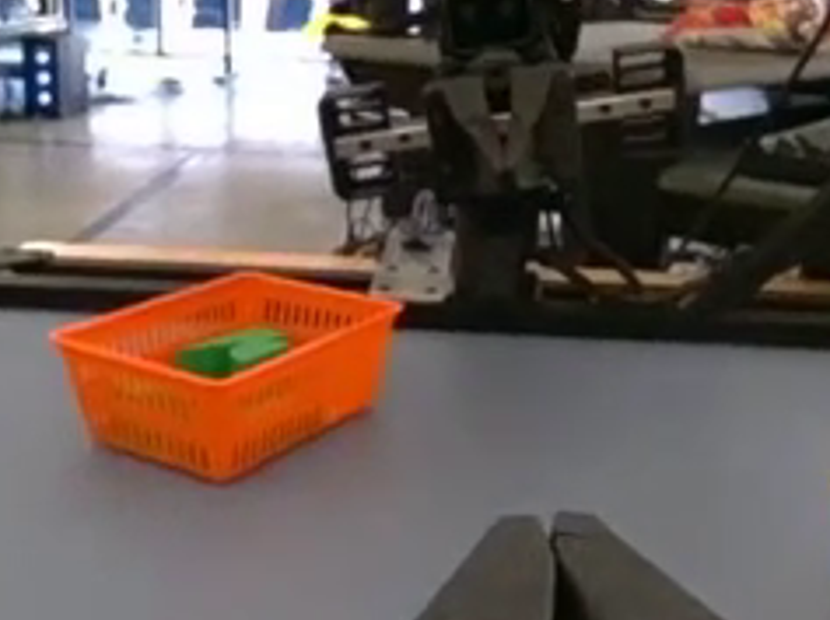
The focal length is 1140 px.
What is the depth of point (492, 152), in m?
0.533
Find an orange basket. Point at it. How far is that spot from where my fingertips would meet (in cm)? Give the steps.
Where the fingertips would meet: at (542, 581), depth: about 11.0 cm
Orange basket: at (225, 408), depth: about 50.9 cm
Forward = object depth - fingertip depth = 50.9 - 11.0 = 39.9 cm
Right of the fingertips: about -10.5 cm
Down from the fingertips: about -0.8 cm
Total distance = sqrt(forward^2 + right^2 + down^2) = sqrt(39.9^2 + (-10.5)^2 + (-0.8)^2) = 41.3 cm
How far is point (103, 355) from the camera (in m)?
0.533
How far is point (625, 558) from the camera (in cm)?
9.2
